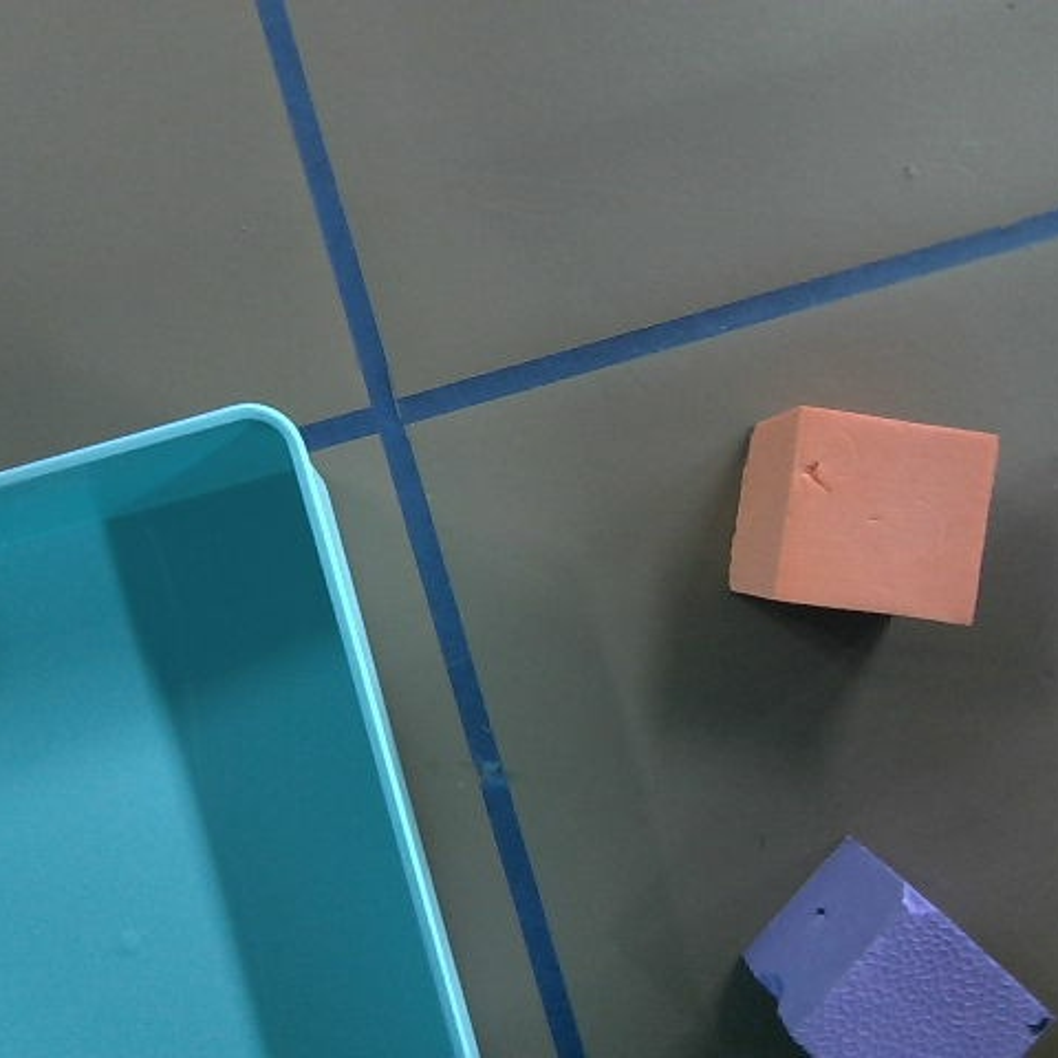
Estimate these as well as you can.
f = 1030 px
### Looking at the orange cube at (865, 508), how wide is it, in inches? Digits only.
3.1

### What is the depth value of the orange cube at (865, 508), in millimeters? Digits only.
318

